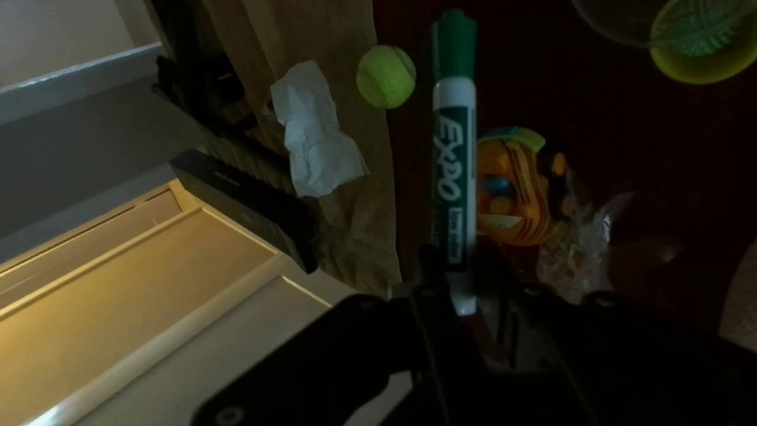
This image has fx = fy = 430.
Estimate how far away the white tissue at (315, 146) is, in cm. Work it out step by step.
True size ≈ 15.7 cm
Opposite edges: (283, 78), (335, 187)
Apparent size = √((335 − 283)² + (187 − 78)²) = 121 px
Distance from the camera = focal length × true size ÷ apparent size = 430 × 15.7 ÷ 121 = 55.8 cm
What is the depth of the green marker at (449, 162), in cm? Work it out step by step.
True size ≈ 1.6 cm
Opposite edges: (433, 162), (475, 162)
Apparent size = 475 − 433 = 42 px
Distance from the camera = focal length × true size ÷ apparent size = 430 × 1.6 ÷ 42 = 16.4 cm
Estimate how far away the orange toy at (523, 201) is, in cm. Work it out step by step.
True size ≈ 11.1 cm
Opposite edges: (523, 128), (523, 245)
Apparent size = 245 − 128 = 117 px
Distance from the camera = focal length × true size ÷ apparent size = 430 × 11.1 ÷ 117 = 40.8 cm
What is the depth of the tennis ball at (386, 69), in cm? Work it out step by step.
True size ≈ 5.9 cm
Opposite edges: (382, 107), (390, 46)
Apparent size = √((390 − 382)² + (107 − 46)²) = 62 px
Distance from the camera = focal length × true size ÷ apparent size = 430 × 5.9 ÷ 62 = 40.9 cm
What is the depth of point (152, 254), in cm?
331.2
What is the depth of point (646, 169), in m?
0.360
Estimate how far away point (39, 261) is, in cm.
322.7
